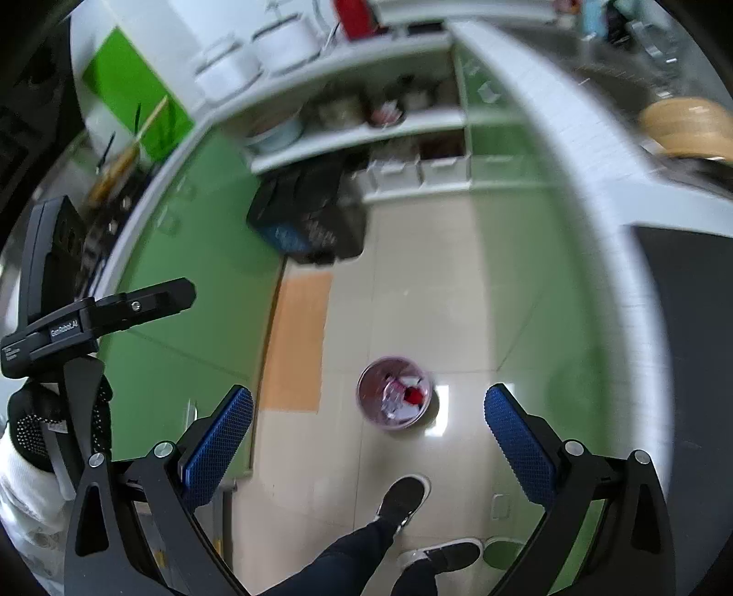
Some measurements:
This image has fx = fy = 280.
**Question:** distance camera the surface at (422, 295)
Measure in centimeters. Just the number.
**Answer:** 107

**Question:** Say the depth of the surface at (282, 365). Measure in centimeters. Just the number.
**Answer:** 114

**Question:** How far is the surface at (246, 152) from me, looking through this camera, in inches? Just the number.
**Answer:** 40

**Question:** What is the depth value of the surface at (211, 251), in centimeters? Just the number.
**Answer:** 89

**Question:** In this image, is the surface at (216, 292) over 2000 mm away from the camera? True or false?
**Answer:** false

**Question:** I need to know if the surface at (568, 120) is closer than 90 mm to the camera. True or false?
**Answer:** false

